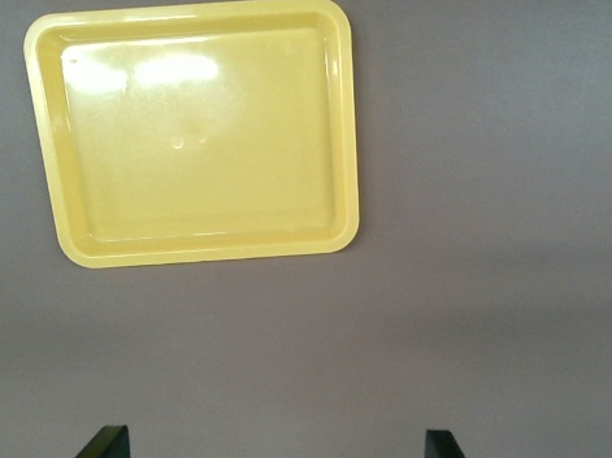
Input: The yellow tray seen at (203, 125) to the spot at pixel (478, 72), how far in centimetres?
Output: Approx. 30.8 centimetres.
Input: From where this photo was taken, how far away is the spot at pixel (499, 265) in centimetres?
Output: Approx. 59.1 centimetres.
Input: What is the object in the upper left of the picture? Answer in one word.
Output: Tray
Input: How far away does the yellow tray seen at (203, 125) sit from the point where this was shot in centimetres?
Output: Approx. 56.4 centimetres.
Input: What's the camera depth reading for the spot at pixel (156, 227) in centimetres?
Output: Approx. 58.5 centimetres.
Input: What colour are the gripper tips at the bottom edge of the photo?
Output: Black
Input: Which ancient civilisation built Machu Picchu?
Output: The Inca
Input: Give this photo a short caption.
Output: Empty yellow tray on grey surface
